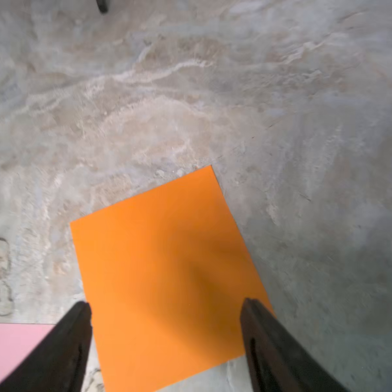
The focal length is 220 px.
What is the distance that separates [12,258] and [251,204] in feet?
0.610

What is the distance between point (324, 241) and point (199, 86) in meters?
0.150

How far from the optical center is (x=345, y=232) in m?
0.172

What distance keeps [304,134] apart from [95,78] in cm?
18.9

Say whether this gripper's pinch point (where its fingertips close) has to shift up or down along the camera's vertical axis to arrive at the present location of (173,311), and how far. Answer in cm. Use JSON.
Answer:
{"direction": "down", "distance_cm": 2.4}

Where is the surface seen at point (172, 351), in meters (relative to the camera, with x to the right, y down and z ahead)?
(-0.016, 0.095, 0.144)

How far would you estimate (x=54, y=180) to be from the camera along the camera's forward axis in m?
0.167

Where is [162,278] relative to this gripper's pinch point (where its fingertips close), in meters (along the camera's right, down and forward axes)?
(-0.010, 0.005, 0.060)

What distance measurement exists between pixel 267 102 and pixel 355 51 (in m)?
0.090

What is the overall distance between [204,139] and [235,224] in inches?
2.71

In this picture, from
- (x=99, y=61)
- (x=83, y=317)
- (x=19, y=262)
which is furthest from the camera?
(x=99, y=61)

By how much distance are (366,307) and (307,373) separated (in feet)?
0.401

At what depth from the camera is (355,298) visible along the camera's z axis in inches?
6.34

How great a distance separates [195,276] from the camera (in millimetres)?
157

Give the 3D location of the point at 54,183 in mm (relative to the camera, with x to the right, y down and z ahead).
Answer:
(-117, -10, 166)

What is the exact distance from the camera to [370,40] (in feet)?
0.710

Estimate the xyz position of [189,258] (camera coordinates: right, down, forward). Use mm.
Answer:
(-5, 42, 159)

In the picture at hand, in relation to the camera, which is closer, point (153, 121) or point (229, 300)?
point (229, 300)

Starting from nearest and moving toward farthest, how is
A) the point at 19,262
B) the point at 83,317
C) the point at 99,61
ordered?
1. the point at 83,317
2. the point at 19,262
3. the point at 99,61

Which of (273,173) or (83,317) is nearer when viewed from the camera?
(83,317)

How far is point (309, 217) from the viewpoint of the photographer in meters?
0.173

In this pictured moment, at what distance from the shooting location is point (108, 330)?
0.470ft

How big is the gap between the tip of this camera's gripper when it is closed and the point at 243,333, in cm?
3.3

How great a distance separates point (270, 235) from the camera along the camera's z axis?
168 mm

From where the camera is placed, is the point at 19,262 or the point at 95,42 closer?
the point at 19,262

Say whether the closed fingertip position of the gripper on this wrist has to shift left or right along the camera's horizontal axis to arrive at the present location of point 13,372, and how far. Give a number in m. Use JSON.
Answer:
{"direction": "left", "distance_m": 0.039}

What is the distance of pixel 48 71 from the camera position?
0.646ft
